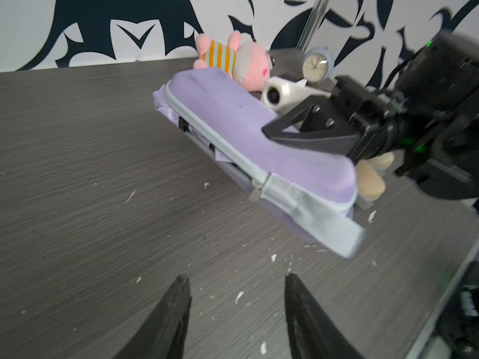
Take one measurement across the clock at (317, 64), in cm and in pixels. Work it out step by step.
Physical size ≈ 8.4 cm
Edges: (306, 53), (328, 75)
Size in pixels = √((328 - 306)² + (75 - 53)²) = 31 px
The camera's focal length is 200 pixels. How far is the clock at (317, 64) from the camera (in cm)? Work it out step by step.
Distance = focal length × physical size / size in pixels = 200 × 8.4 / 31 = 54.2 cm
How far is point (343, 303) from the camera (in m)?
0.295
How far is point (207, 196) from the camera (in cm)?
33.9
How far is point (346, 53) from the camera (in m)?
0.689
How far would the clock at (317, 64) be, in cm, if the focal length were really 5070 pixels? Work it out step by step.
Distance = focal length × physical size / size in pixels = 5070 × 8.4 / 31 = 1373.8 cm
